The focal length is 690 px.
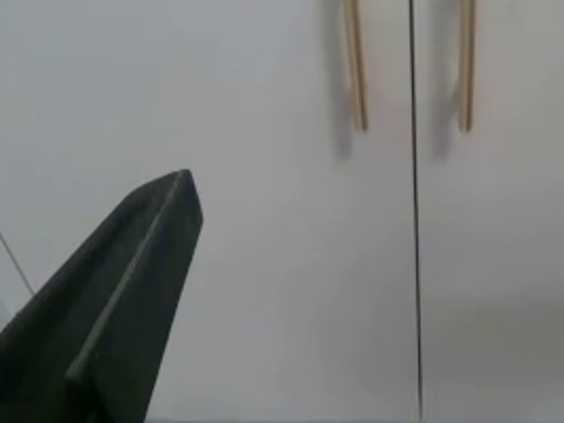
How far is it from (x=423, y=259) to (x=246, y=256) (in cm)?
17.6

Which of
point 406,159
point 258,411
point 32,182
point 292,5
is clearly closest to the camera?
point 292,5

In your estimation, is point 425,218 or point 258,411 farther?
point 258,411

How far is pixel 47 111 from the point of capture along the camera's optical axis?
2.024 feet

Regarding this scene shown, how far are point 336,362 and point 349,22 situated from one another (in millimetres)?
446

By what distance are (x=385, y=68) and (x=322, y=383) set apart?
1.449ft

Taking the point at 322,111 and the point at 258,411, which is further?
the point at 258,411

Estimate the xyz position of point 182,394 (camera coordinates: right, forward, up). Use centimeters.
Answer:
(-11.9, 88.7, -22.7)

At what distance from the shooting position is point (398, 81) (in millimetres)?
539

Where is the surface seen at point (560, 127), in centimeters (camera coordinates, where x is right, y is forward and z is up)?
(23.0, 54.1, 7.0)

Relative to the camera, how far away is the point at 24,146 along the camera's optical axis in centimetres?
64.8

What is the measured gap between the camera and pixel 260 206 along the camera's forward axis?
0.653 meters

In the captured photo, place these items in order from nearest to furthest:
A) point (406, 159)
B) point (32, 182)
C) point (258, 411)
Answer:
point (406, 159)
point (32, 182)
point (258, 411)

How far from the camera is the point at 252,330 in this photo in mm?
781

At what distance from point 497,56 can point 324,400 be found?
512 millimetres

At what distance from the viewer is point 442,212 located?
2.051ft

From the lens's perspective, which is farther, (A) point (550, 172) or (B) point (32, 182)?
(B) point (32, 182)

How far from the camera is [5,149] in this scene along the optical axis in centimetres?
65.4

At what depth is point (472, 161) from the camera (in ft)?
1.904

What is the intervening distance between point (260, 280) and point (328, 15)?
30.7 cm

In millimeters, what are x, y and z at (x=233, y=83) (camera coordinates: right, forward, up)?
(-36, 567, 102)

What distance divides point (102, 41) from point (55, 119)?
0.316 feet

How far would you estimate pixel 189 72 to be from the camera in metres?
0.568
